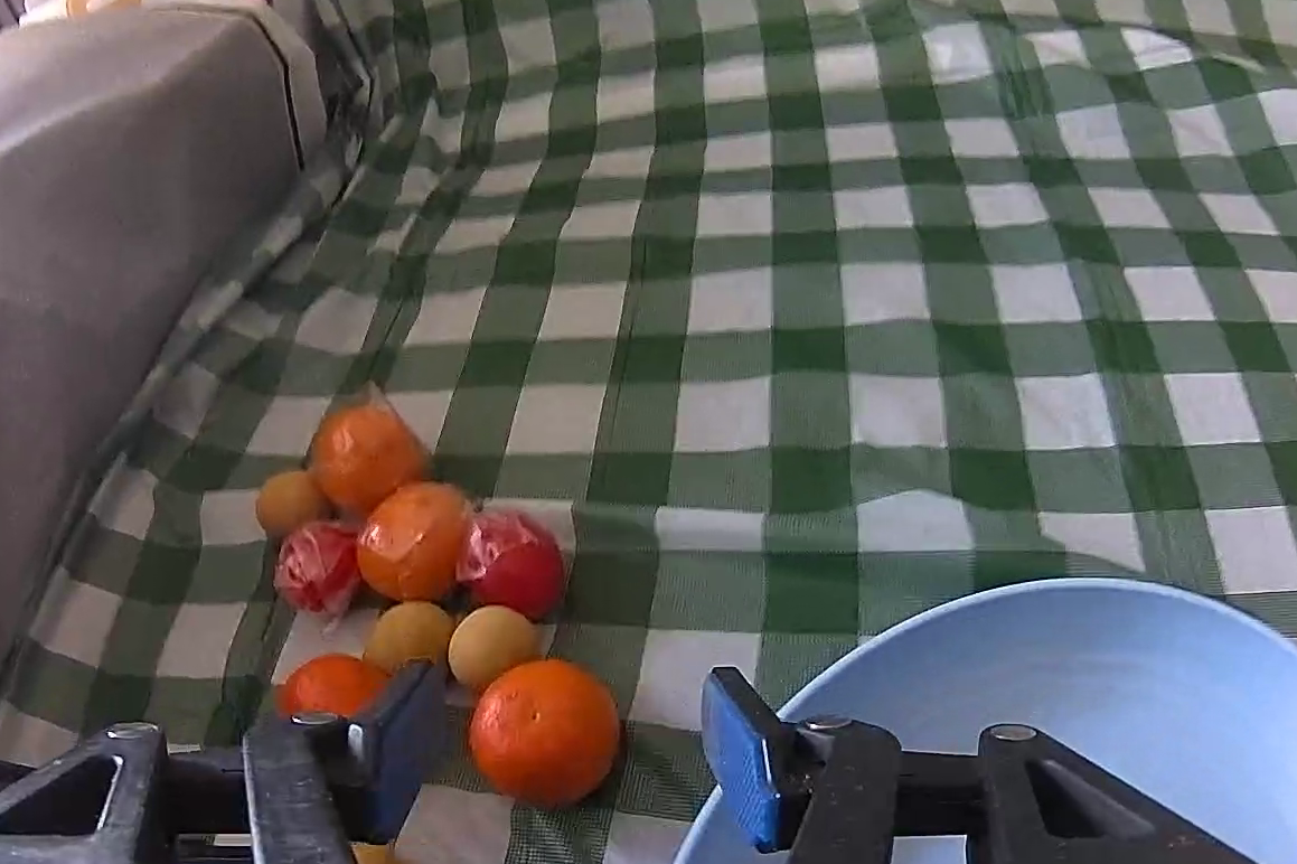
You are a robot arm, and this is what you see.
<question>Relative to the checked cloth at pixel (871, 176), is the light blue bowl at pixel (1169, 686) farther from or closer to the camera?</question>
<answer>Closer.</answer>
<question>Relative to where the checked cloth at pixel (871, 176) is in the frame, is the orange at pixel (547, 722) up or down?</question>
<answer>Down.</answer>
<question>Is the 20 mm finger gap wide enough to fit the orange at pixel (547, 722)? (Y/N)</question>
<answer>N.</answer>
<question>Which vertical direction in the image is the checked cloth at pixel (871, 176) from the light blue bowl at pixel (1169, 686)? Answer up or down.</question>
<answer>Up.</answer>
<question>Without touching the camera, which way should the checked cloth at pixel (871, 176) be moved sideways so that it's centred horizontally in the frame?</question>
<answer>Left.</answer>
<question>In the frame, is the orange at pixel (547, 722) to the right or to the left of the checked cloth at pixel (871, 176)?</question>
<answer>Left.</answer>
<question>To sit in the horizontal centre of the image, should the light blue bowl at pixel (1169, 686) move right or left?</question>
<answer>Left.</answer>
<question>From where the camera sits, is the checked cloth at pixel (871, 176) farther or closer than the orange at pixel (547, 722)?</question>
<answer>Farther.</answer>
